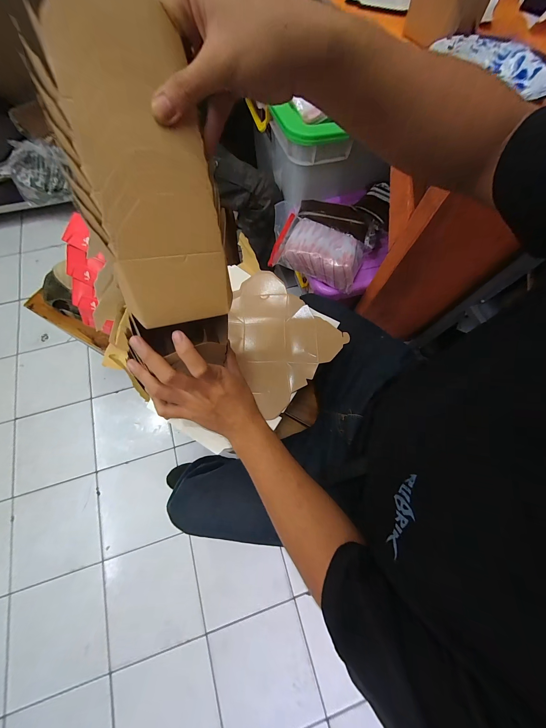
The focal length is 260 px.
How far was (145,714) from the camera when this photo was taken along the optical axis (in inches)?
28.83

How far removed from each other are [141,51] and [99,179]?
0.318 ft

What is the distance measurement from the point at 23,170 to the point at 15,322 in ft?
2.191

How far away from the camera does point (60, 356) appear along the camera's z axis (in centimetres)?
111.2

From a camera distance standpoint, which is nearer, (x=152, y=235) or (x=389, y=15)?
(x=152, y=235)

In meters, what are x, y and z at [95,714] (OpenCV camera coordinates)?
(-0.495, 0.977, 0.712)

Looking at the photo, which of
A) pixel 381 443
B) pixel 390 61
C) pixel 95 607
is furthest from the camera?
pixel 95 607

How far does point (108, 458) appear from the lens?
38.12 inches

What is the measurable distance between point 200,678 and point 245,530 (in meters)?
0.794

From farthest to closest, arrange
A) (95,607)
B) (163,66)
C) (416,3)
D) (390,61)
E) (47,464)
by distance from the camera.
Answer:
1. (47,464)
2. (95,607)
3. (416,3)
4. (390,61)
5. (163,66)

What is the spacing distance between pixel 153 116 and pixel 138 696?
1334mm

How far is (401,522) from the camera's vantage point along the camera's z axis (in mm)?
235

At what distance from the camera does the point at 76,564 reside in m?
0.848

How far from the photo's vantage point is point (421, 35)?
0.531m

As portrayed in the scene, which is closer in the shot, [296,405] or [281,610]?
[296,405]

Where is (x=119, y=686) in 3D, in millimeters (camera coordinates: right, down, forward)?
(-451, 948, 753)

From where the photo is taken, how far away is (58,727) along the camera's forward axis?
0.701 m

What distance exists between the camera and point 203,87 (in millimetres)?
194

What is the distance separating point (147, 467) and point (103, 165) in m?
0.994

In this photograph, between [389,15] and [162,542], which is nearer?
[389,15]

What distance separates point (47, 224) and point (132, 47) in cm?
150.7

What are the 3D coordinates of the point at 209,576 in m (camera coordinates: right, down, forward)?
(-0.206, 0.691, 0.830)

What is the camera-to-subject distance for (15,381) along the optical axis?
1.040 metres
